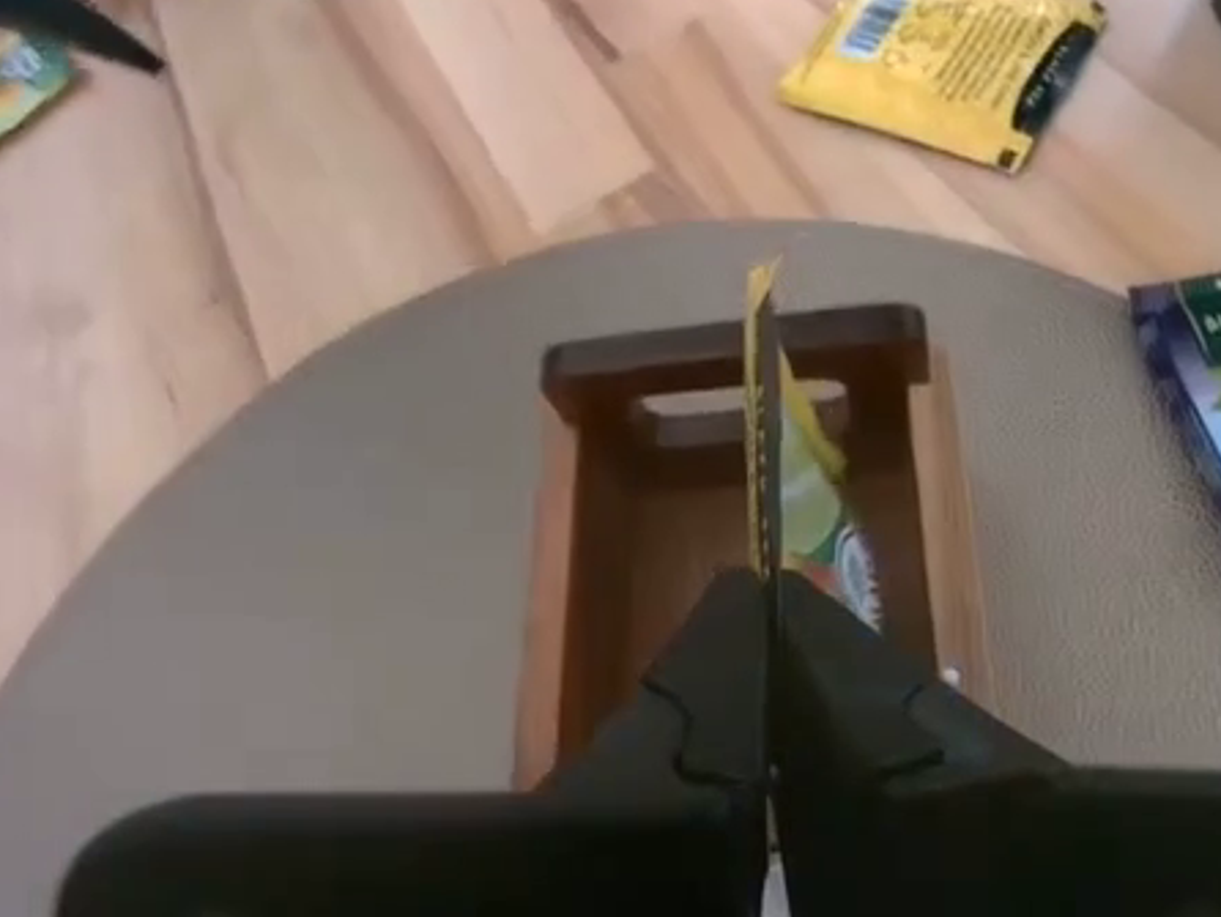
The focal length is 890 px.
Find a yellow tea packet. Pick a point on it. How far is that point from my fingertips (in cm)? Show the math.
Where the fingertips would meet: at (762, 608), depth ≈ 10.9 cm
Yellow tea packet: at (951, 45), depth ≈ 25.3 cm
Ahead = object depth − fingertip depth = 25.3 − 10.9 = 14.4 cm
Right of the fingertips ≈ 6.8 cm
Down from the fingertips ≈ -13.7 cm
Straight-line distance = √(ahead² + right² + down²) = √(14.4² + 6.8² + (-13.7)²) = 21.0 cm
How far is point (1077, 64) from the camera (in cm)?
24.5
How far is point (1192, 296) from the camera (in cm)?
20.5
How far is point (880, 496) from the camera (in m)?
0.161
